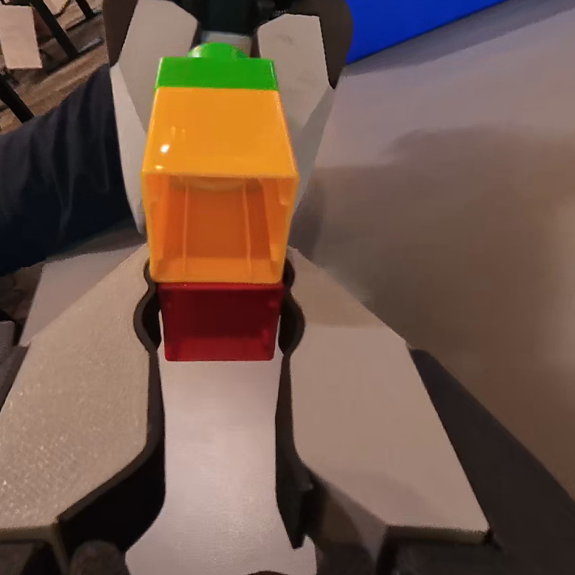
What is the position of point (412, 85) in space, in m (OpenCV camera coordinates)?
(0.080, -0.136, 0.344)

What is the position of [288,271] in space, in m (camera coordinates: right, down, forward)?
(-0.001, -0.004, 0.123)

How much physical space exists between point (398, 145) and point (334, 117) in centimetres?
6.8

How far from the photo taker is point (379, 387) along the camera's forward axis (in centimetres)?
8.8

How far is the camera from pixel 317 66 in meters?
0.18

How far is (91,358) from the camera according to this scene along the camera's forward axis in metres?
0.09

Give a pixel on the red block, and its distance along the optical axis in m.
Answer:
[219,321], 0.120 m

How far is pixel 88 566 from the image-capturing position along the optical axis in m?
0.06

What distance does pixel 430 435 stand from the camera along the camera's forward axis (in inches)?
3.12

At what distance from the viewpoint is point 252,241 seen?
104 mm

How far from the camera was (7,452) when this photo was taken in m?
0.07

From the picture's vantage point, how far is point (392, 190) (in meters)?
0.28
